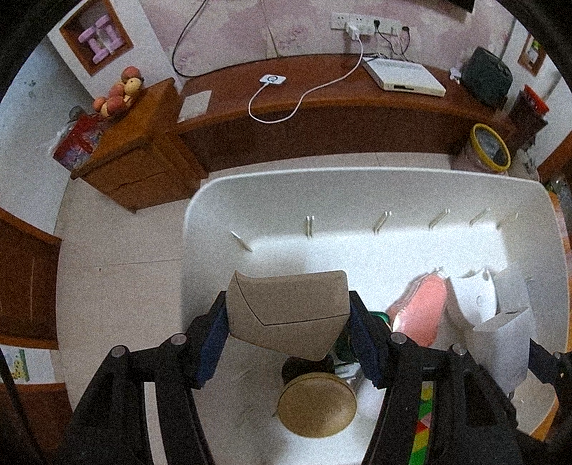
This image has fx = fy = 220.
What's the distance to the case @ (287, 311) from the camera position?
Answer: 94 millimeters
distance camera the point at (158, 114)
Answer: 578 millimeters
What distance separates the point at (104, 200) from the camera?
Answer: 1035 millimeters
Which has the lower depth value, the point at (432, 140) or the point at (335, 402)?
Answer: The point at (335, 402)
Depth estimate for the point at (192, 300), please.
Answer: 95 millimeters
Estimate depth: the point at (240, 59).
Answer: 721 millimeters
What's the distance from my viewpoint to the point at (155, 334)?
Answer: 770 millimeters
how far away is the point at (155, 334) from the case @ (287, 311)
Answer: 966 millimeters
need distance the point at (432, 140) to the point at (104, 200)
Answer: 1881 millimeters
